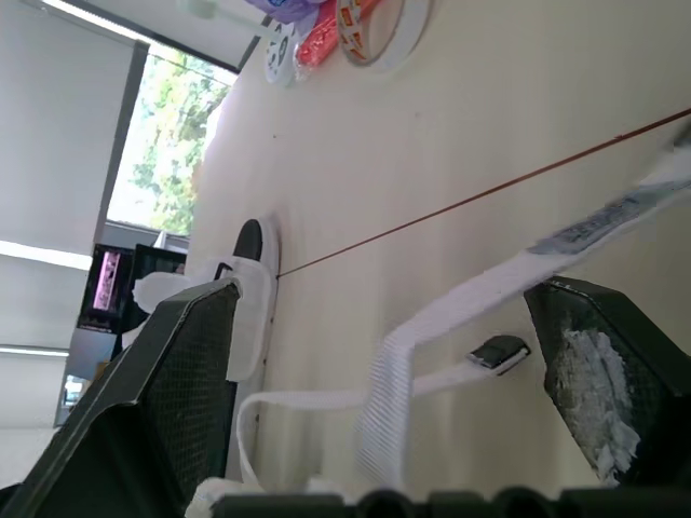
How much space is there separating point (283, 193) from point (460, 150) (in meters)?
0.24

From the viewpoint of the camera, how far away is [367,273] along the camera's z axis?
26.5 centimetres

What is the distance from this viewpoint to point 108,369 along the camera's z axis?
0.06m

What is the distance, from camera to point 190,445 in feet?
0.23

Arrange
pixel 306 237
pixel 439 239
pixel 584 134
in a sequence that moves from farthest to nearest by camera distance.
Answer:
pixel 306 237, pixel 439 239, pixel 584 134

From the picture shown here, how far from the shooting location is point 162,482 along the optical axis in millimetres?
64

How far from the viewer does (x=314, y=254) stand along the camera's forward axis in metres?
0.34

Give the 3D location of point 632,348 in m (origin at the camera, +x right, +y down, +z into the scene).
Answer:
(0.044, 0.013, 0.064)

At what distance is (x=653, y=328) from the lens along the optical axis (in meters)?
0.07

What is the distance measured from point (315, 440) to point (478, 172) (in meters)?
0.20

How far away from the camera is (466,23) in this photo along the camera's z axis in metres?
0.23

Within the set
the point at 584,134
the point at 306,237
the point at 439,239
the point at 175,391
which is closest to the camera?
the point at 175,391

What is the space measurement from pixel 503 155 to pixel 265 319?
0.865 ft

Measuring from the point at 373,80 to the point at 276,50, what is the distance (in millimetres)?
236

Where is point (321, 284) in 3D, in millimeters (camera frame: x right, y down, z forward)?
(-19, 17, 317)

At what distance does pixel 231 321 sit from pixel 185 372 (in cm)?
2.9

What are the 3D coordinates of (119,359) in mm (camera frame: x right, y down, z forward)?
(-35, 15, 65)

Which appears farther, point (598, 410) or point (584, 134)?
point (584, 134)

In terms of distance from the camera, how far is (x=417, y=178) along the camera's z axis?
241 millimetres

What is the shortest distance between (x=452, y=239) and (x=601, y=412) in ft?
0.46

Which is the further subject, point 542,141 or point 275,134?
point 275,134

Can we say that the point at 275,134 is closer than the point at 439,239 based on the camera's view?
No

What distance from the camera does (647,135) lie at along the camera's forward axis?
5.23 inches
